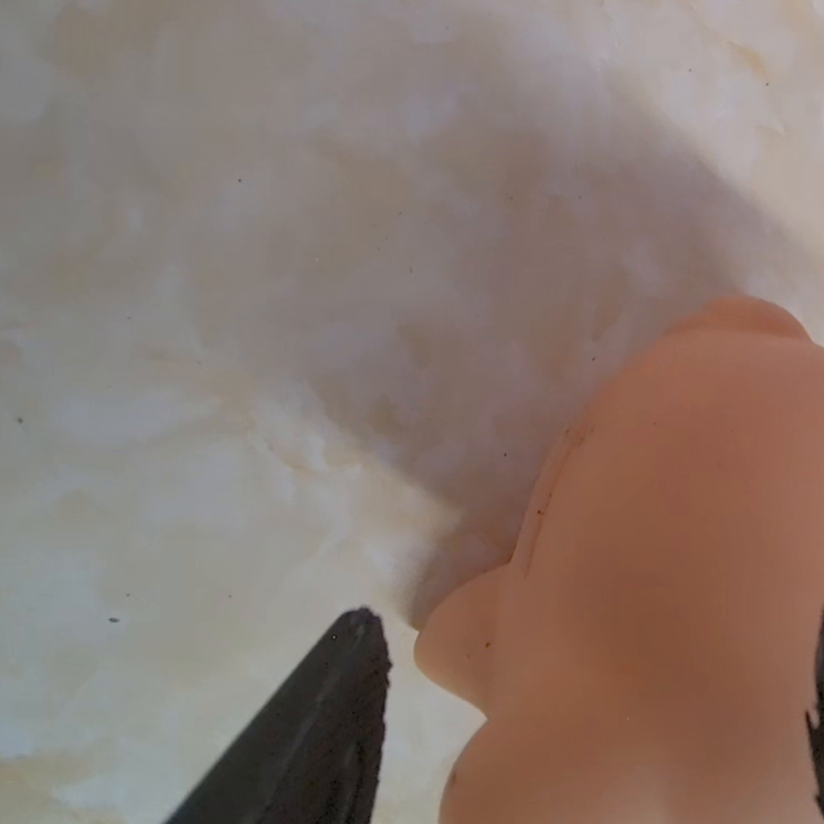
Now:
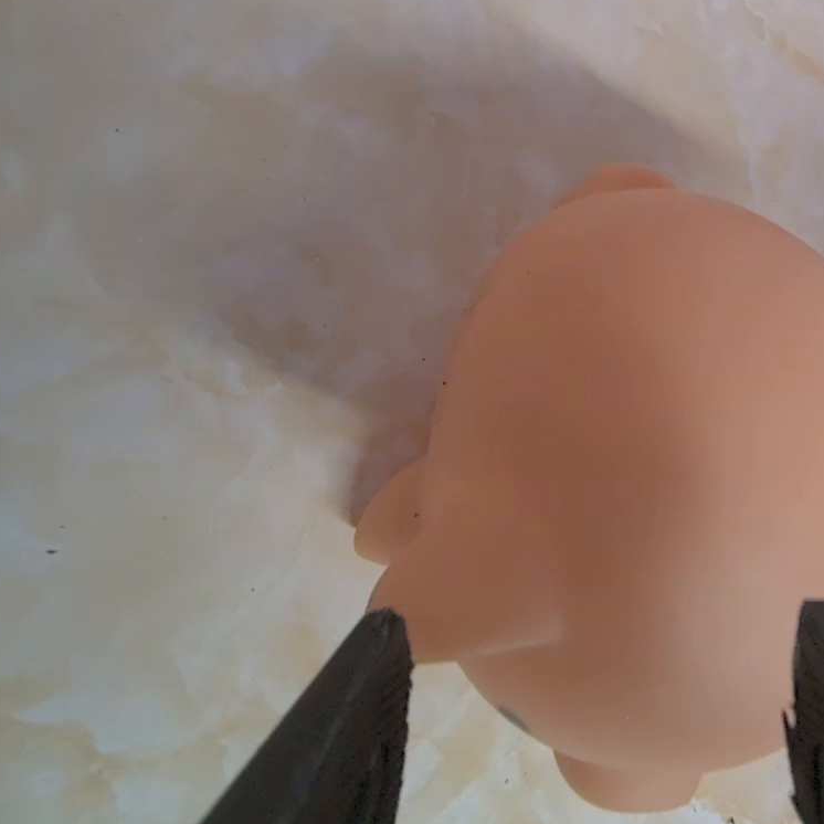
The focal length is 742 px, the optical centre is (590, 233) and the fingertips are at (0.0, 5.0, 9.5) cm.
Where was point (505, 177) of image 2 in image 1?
[610, 269]
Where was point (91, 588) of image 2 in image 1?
[147, 663]
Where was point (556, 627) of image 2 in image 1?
out of view
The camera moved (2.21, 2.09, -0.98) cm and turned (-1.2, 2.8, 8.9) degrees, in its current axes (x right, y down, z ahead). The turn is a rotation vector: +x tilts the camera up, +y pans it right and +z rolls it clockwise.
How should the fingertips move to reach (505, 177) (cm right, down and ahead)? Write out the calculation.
Match in image 1: (610, 269)
Lens distortion: small, but non-square pixels can throw off triangulation
Depth ~ 22.6 cm
Right of the camera = (x - centre x) * depth / focal length = (505 - 590) * 22.6 / 742 = -2.6 cm
Down from the camera = (y - centre y) * depth / focal length = (177 - 233) * 22.6 / 742 = -1.7 cm
From the fingertips = (right, down, depth) - fingertips = (-2.6, -1.7, 22.6) - (0.0, 5.0, 9.5) = (-2.6, -6.7, 13.1) cm
Would closing now pinch that exact spot? no
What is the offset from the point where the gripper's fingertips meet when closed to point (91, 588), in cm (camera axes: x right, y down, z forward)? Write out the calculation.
Match in image 1: (147, 663)
Lens distortion: small
Corrected for the turn = (147, 663) rotated by (1.2, -2.8, -8.9) degrees = (176, 721)
Parallax in y = 721 - 588 = 133 px
Pixels from centre = 721 - 233 = 488 px
Depth = (focal length * move down - pixels from centre * move ahead) / parallax = (742 * 2.09 - 488 * (-0.98)) / 133 = (1550.78 - (-478.24)) / 133 = 2029.02 / 133 = 15.3 cm
Right of the camera ~ -10.3 cm
Down from the camera ~ 6.9 cm
From the fingertips = (right, down, depth) - fingertips = (-10.3, 6.9, 15.3) - (0.0, 5.0, 9.5) = (-10.3, 1.9, 5.8) cm
Would closing now pinch that exact spot? no
